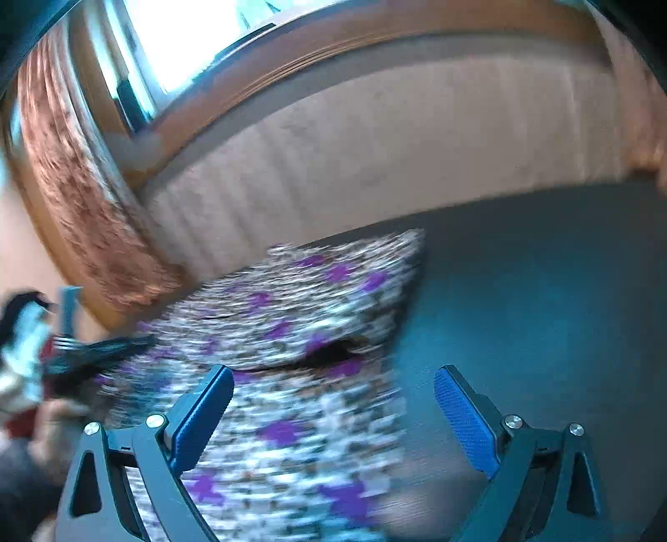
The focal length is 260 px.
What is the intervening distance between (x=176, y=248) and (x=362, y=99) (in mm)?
635

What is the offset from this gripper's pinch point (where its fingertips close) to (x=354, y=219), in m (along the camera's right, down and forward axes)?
(0.038, -0.155, 0.375)

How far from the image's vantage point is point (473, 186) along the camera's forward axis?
40.1 cm

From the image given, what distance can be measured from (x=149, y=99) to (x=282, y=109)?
0.408 metres

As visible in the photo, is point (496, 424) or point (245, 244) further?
point (245, 244)

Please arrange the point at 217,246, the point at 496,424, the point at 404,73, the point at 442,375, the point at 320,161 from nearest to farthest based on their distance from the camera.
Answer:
the point at 496,424 → the point at 442,375 → the point at 404,73 → the point at 320,161 → the point at 217,246

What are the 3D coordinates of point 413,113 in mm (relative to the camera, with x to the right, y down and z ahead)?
(131, -276, 351)

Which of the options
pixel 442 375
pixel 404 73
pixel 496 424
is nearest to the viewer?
pixel 496 424

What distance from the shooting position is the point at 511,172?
35.9cm

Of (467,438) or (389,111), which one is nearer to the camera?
(467,438)

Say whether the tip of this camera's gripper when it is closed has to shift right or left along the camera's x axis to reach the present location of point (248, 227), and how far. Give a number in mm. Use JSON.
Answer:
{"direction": "left", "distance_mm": 205}

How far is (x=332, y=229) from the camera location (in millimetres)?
532

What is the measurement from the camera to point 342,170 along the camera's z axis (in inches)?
17.58

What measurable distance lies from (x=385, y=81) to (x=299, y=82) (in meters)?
0.150

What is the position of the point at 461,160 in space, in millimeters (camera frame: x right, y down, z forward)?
(222, -208, 378)

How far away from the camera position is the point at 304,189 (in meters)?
0.486

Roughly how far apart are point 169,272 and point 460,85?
78.0 cm

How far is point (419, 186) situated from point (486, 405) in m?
0.430

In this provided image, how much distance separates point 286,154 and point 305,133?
0.058 m

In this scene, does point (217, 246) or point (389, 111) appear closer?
point (389, 111)

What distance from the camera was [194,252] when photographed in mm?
654

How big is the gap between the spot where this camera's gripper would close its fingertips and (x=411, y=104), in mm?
408

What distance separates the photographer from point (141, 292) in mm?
622

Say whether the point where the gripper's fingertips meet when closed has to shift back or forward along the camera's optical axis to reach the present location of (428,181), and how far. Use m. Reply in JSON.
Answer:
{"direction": "forward", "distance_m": 0.291}

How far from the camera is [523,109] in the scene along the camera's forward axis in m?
0.278

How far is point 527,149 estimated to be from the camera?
1.053ft

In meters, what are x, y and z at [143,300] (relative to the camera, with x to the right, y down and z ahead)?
(-0.587, 0.068, 0.624)
